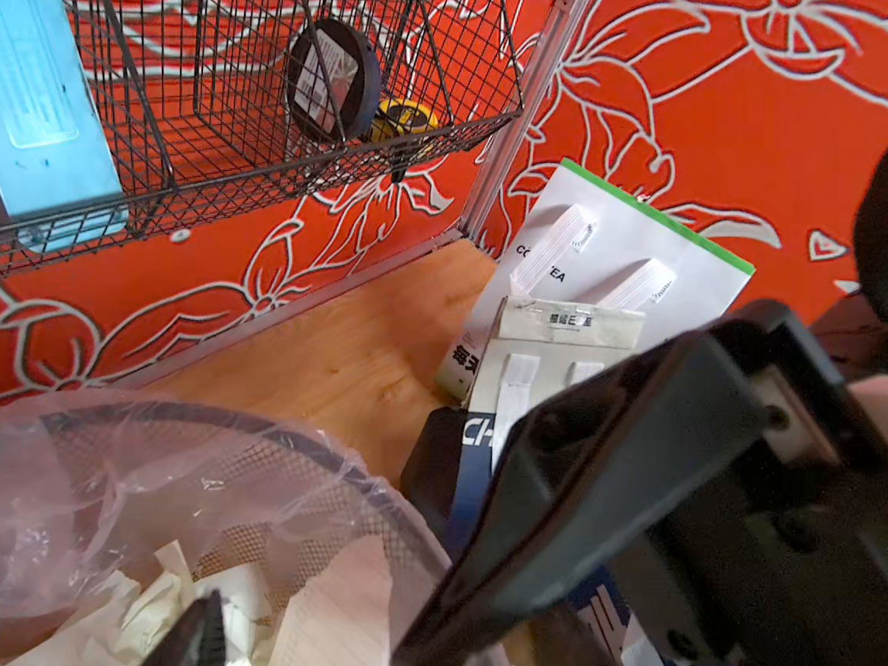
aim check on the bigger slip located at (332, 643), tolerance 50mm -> no
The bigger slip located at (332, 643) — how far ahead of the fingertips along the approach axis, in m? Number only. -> 0.070
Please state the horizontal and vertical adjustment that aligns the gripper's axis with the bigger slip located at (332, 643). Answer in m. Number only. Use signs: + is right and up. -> [-0.018, -0.111]
